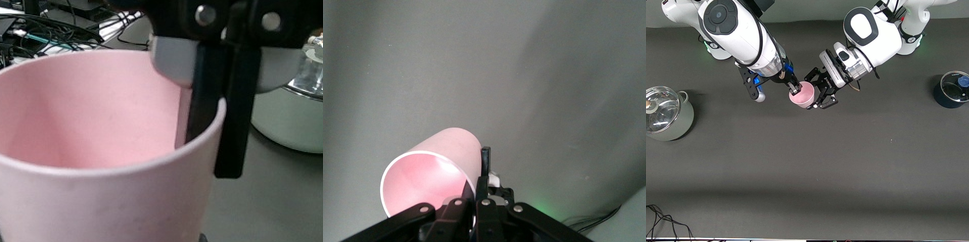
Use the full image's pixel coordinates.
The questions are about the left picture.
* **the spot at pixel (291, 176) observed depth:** 75.4 cm
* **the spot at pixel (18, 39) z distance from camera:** 99.4 cm
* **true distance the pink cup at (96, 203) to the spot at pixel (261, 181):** 68.5 cm
